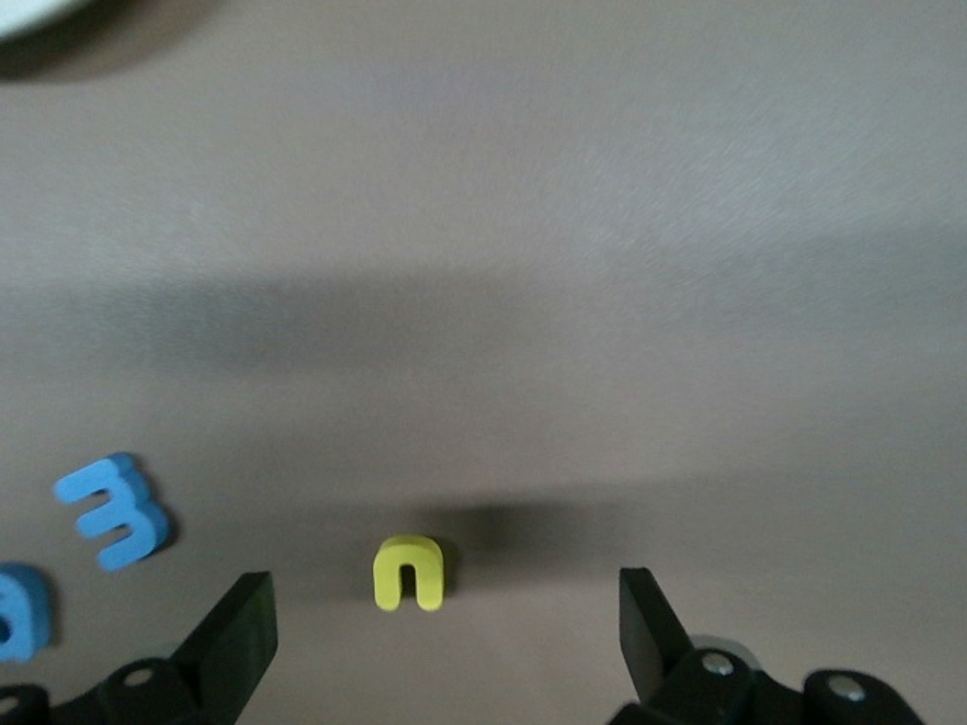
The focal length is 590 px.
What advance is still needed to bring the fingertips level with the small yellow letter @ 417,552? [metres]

~0.033 metres.

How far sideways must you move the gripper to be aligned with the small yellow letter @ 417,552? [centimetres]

1.2 centimetres left.

